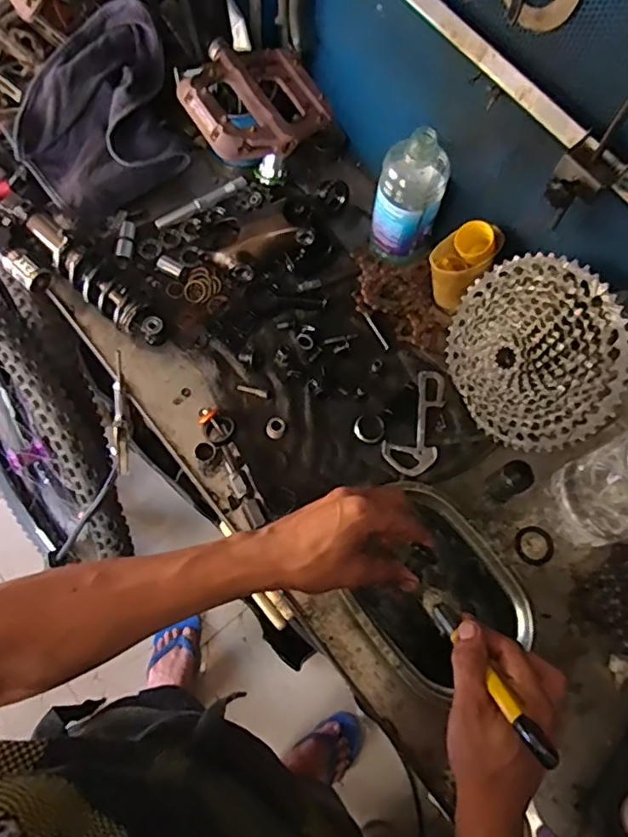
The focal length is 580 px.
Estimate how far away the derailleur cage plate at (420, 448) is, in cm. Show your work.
Edge pixels: (445, 379), (396, 472)
Real size ≈ 11.9 cm
Apparent size = √((445 − 396)² + (472 − 379)²) = 105 px
Depth = focal length × real size / apparent size = 580 × 11.9 / 105 = 65.7 cm
